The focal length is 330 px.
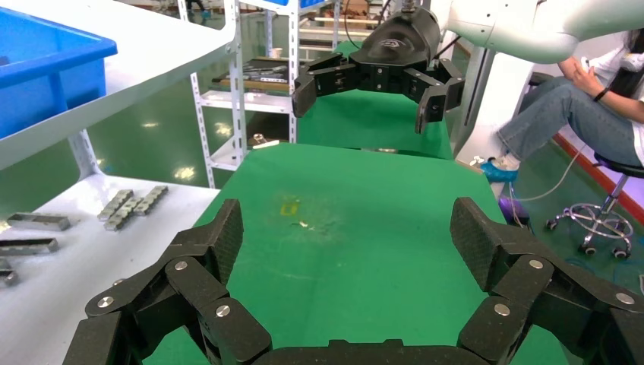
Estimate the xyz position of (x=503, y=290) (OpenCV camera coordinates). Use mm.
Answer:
(52, 30, 94)

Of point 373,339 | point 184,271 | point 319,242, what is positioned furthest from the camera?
point 319,242

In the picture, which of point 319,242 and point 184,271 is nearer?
point 184,271

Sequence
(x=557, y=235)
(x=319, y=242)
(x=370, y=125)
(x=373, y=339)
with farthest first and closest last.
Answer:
(x=557, y=235) → (x=370, y=125) → (x=319, y=242) → (x=373, y=339)

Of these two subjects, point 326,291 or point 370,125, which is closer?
point 326,291

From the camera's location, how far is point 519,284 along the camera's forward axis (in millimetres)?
96

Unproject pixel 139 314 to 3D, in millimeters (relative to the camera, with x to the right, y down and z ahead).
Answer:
(-53, 37, 96)

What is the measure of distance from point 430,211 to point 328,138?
0.681m

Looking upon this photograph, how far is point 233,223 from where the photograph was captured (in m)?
0.143

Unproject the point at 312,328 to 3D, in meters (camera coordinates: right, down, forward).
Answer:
(-0.013, 0.182, 0.425)

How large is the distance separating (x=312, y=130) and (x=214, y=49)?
72.5 centimetres

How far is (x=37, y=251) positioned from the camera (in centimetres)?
56.2

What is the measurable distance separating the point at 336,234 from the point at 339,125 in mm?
718

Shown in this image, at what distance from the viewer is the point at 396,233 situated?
0.586 meters

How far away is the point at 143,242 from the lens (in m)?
0.625

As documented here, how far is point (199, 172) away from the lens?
6.493 ft

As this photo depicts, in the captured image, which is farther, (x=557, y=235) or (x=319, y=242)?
(x=557, y=235)

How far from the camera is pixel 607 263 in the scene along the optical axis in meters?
1.643

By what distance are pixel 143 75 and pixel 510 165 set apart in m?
1.674

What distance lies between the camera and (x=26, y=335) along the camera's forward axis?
450 mm

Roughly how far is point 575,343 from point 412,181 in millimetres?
639

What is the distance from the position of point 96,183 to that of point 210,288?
32.17 inches

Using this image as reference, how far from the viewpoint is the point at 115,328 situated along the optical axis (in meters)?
0.084
